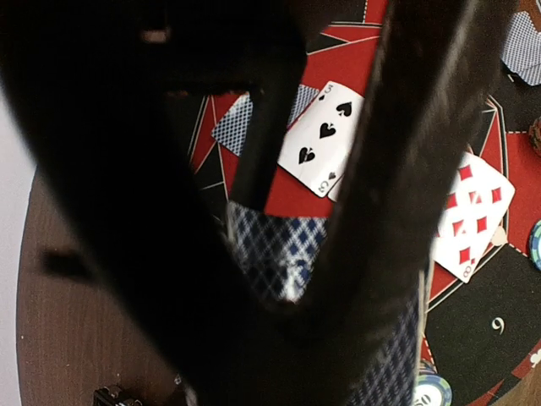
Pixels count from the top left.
Q1. Out of pixel (271, 132) and pixel (301, 183), which one is the farther away?
A1. Pixel (301, 183)

Q2. Taking depth into account, what's the distance between pixel (301, 183) and pixel (271, 132)? Roughly is fine.
A2. Around 5 in

Q3. how far is it pixel (510, 316) to pixel (325, 87)
Roughly is fine.
A3. Around 9 in

Q4. How far is pixel (441, 309) from me, looking through this camera? Roughly is fine.
A4. Around 7 in

Q5. What is the distance between the camera and pixel (325, 87)? Roughly is fine.
A5. Around 9 in

Q6. Tell me the distance from the viewpoint to pixel (476, 246). Roughly is fine.
A6. Around 7 in

Q7. Guess how far pixel (40, 232) is from the lens. Roughly is fine.
A7. Around 13 in

Q8. For this image, determine the depth of pixel (510, 316). Roughly is fine.
A8. Around 6 in

